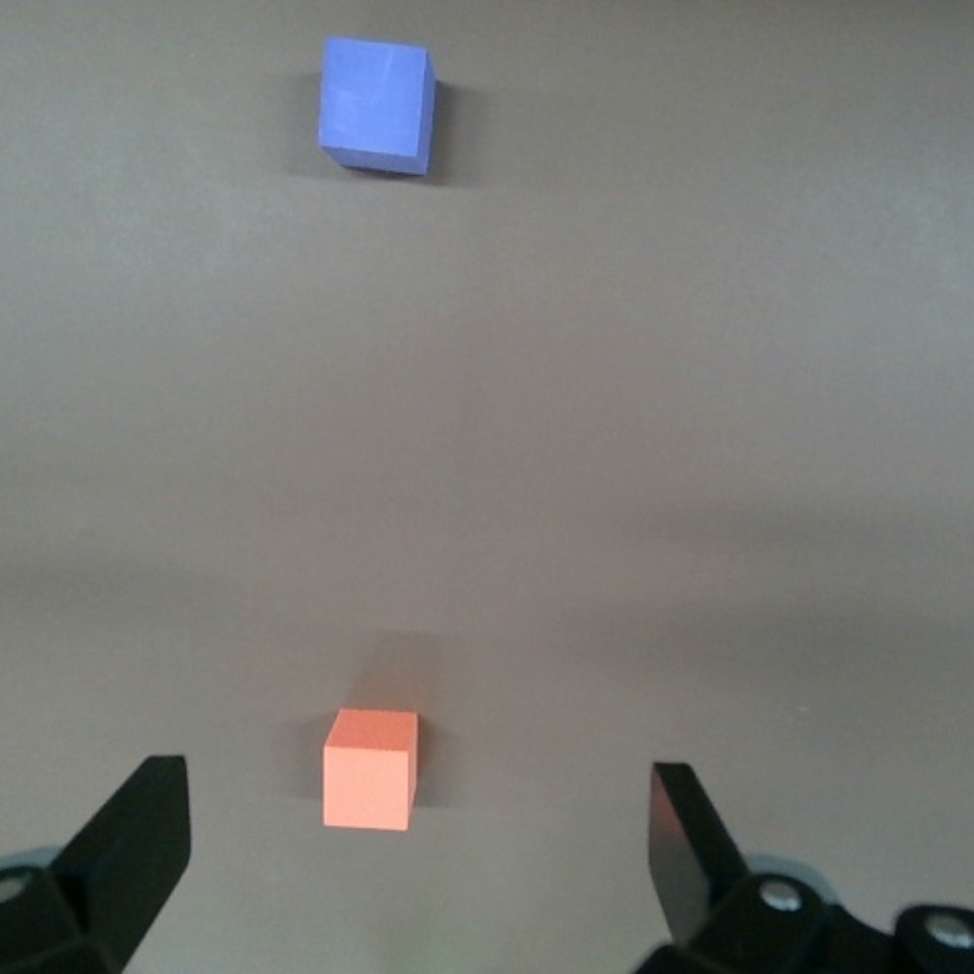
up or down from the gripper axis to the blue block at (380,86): up
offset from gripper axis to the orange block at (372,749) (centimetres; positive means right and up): [-6.0, -16.6]
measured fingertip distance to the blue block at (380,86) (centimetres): 41.7
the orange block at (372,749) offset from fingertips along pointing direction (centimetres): 37.0
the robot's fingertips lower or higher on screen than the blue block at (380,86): lower
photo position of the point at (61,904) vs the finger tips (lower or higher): lower
